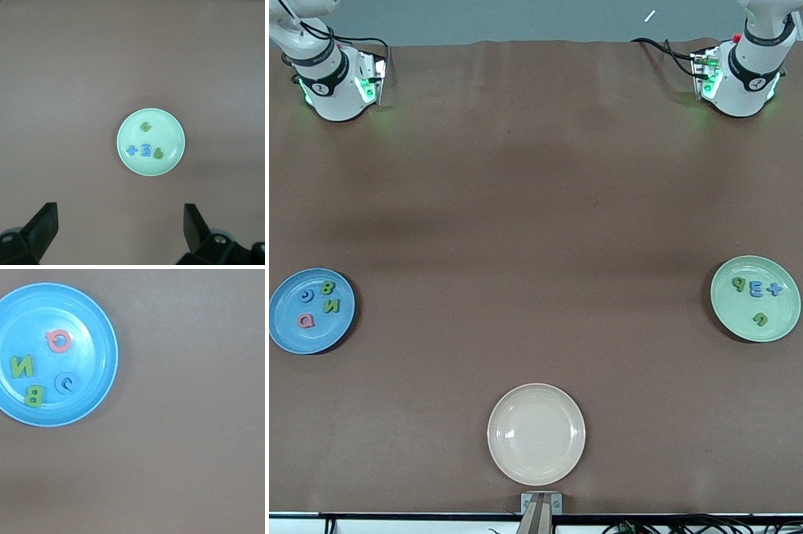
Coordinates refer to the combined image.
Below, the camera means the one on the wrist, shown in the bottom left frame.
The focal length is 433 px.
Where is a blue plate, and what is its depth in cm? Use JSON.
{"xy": [12, 329], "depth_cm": 61.3}
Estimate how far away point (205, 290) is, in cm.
60.3
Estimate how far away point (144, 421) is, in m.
0.64
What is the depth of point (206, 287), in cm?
60.2
